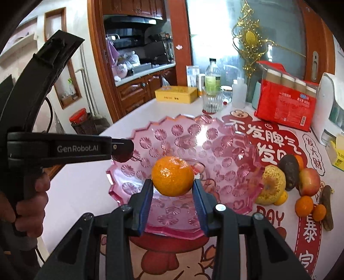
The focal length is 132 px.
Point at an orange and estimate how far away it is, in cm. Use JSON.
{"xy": [172, 176], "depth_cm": 10.8}
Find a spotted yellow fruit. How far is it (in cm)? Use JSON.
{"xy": [271, 185], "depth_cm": 16.2}
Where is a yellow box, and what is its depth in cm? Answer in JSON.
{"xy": [176, 93], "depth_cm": 54.8}
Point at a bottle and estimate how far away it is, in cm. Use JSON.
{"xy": [213, 79], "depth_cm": 49.2}
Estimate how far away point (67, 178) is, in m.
0.288
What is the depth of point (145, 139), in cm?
30.0
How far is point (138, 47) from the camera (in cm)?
167.4
